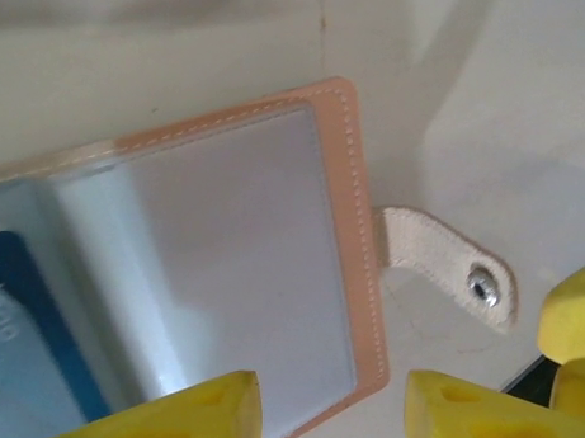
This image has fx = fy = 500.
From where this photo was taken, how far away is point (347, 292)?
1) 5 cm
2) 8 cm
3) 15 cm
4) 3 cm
3
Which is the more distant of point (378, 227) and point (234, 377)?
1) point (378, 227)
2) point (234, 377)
1
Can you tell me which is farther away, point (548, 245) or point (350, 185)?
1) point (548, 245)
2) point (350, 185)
1
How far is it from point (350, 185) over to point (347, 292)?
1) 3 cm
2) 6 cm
1
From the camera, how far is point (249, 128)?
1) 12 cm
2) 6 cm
1
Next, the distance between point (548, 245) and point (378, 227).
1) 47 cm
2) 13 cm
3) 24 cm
2
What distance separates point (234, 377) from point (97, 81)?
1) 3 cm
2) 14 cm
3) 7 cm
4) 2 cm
3
